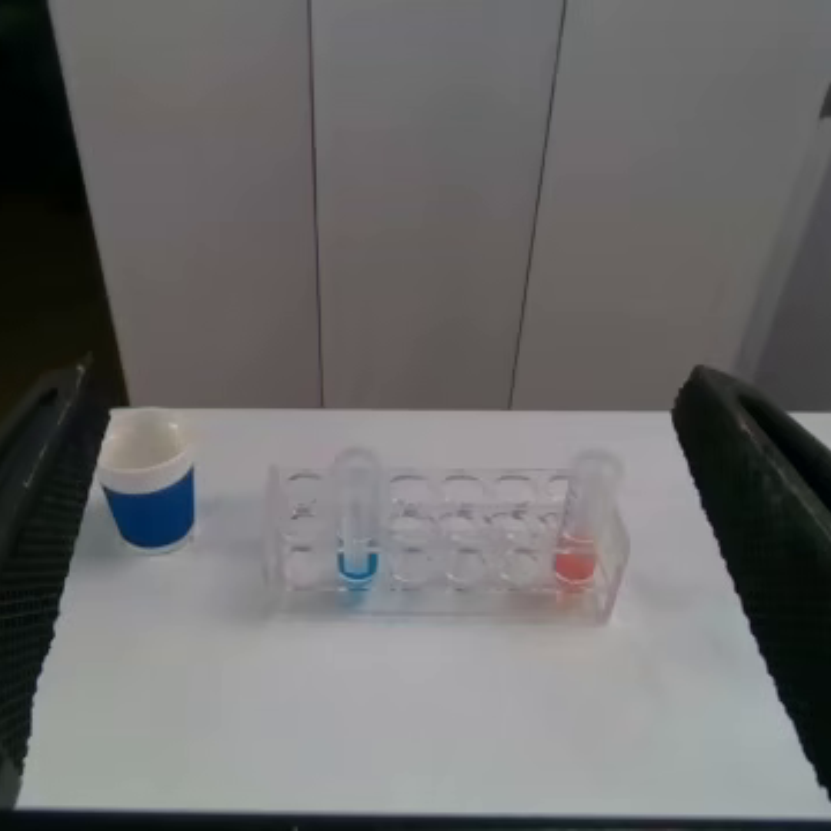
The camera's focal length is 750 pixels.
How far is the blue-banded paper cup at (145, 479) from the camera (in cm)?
55.9
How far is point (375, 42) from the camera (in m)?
1.129
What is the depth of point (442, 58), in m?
1.138
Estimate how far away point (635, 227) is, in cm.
119.4
